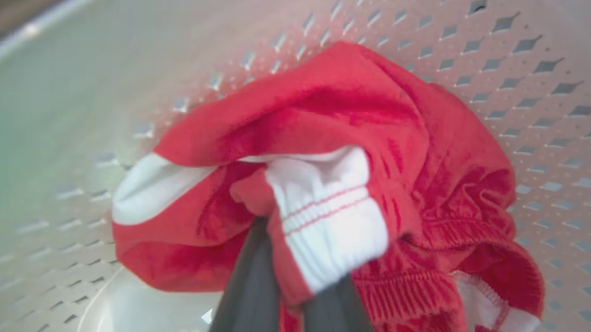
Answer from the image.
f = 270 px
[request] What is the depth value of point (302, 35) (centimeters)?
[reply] 10.1
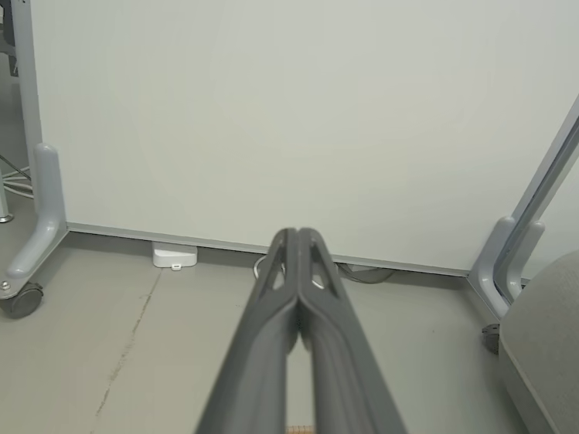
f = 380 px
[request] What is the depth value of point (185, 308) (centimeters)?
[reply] 74.2
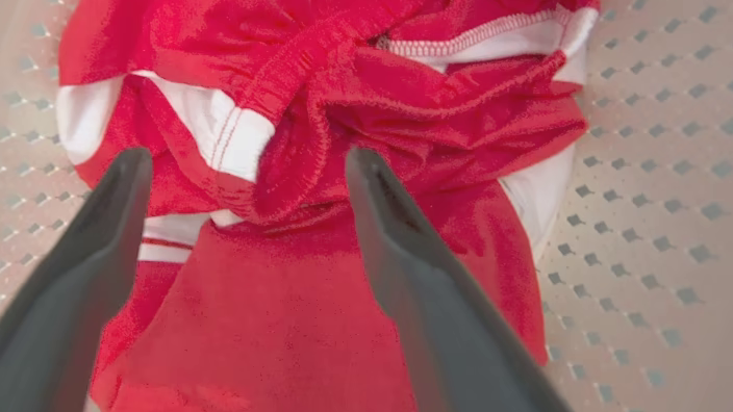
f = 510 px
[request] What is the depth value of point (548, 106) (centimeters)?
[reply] 19.3
